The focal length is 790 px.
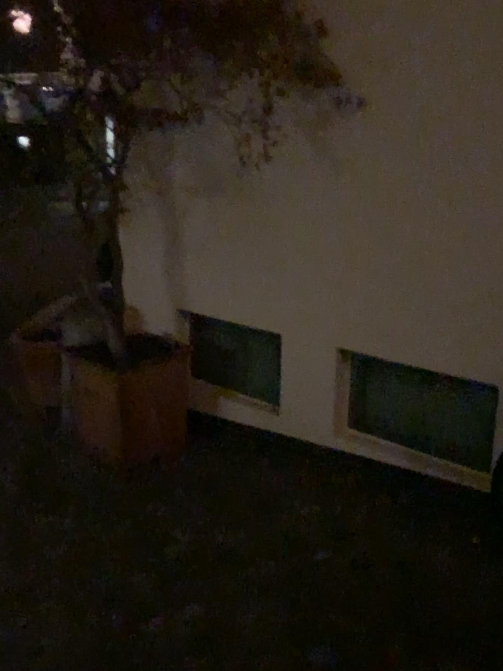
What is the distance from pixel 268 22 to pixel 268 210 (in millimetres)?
868

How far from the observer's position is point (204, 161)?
4028mm

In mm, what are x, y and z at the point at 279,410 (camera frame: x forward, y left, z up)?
(3969, -141, -379)

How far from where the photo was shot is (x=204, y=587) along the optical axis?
9.14 feet

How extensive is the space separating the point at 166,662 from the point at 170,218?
8.26 ft

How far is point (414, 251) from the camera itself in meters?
3.22

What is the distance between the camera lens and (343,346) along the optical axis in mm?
3586

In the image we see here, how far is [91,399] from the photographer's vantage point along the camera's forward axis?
12.9ft

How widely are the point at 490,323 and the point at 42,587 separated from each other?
194cm

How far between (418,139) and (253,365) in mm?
1467

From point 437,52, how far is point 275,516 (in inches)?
76.7

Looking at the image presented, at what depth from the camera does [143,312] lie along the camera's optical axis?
14.8 feet

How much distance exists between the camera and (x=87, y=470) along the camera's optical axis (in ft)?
13.0

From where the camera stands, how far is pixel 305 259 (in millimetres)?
3631

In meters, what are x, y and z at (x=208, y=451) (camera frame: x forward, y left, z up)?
(4.11, 0.23, -0.61)

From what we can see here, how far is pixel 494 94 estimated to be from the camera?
113 inches

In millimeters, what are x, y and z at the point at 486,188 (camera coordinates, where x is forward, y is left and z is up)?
(2951, -869, 544)
